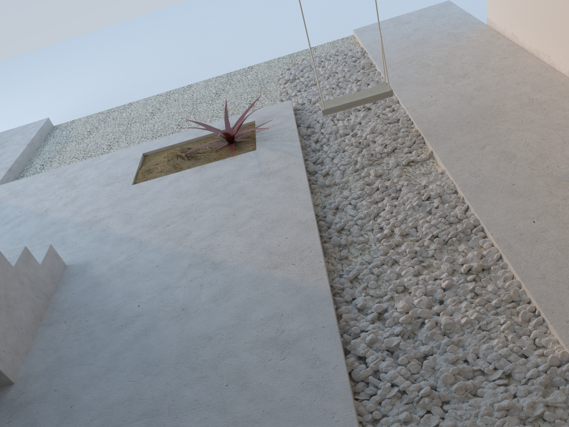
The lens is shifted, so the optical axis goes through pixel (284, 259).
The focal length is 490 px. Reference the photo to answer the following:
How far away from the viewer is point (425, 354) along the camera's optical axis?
205 cm

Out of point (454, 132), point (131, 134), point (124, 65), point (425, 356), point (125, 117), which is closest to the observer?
point (425, 356)

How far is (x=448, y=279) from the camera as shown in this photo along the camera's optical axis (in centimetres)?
231

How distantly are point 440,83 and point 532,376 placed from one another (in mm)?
2755

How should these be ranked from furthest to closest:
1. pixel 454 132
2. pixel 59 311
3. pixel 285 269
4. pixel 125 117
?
pixel 125 117
pixel 454 132
pixel 59 311
pixel 285 269

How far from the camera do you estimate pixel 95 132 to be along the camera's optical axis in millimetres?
5348

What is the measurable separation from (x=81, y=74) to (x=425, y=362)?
34.8 feet

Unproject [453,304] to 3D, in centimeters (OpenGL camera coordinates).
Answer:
(75, -20, -219)

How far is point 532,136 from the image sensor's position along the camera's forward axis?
2.98 metres

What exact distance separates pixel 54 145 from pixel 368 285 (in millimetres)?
4354

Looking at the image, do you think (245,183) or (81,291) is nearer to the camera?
(81,291)

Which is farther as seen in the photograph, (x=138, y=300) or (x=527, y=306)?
(x=138, y=300)

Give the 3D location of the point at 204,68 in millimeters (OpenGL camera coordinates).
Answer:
(-1360, 3238, -8311)

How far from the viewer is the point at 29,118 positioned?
29.1ft

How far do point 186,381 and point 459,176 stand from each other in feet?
6.29

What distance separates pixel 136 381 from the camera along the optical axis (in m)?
2.24

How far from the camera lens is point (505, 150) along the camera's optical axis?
9.66 ft

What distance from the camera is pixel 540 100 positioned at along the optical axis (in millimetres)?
3273

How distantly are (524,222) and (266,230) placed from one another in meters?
1.37

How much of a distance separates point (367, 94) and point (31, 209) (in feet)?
9.21

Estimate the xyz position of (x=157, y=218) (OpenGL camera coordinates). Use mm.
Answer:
(-862, 283, -3332)

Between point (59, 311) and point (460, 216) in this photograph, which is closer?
point (460, 216)

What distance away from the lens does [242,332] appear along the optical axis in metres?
2.30
